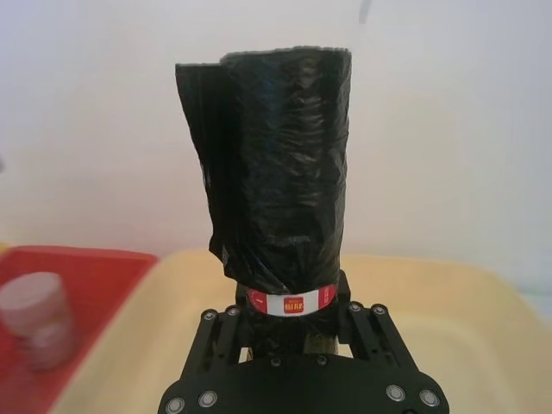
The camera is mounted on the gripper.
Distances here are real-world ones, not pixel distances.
What distance separates the spot at (x=382, y=385) from the spot at (x=222, y=77)? Round it. Approx. 10cm
Quick check: how far is the spot at (x=416, y=316) from the spot at (x=537, y=360)? Round it. Approx. 10cm
how far away is the spot at (x=444, y=65) from the spot at (x=430, y=98)
Round it. Approx. 3cm
For this image, is the camera closer to the spot at (x=430, y=98) or not, when compared with the spot at (x=382, y=385)? No
